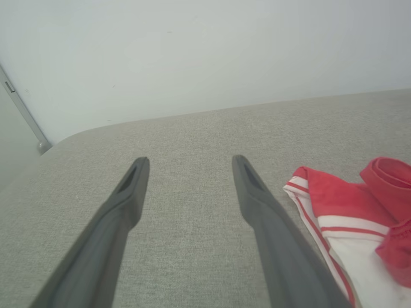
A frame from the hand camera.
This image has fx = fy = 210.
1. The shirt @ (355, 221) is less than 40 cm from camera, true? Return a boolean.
True
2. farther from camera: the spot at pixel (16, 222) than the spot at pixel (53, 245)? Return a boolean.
True
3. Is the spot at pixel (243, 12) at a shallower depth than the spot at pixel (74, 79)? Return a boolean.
True
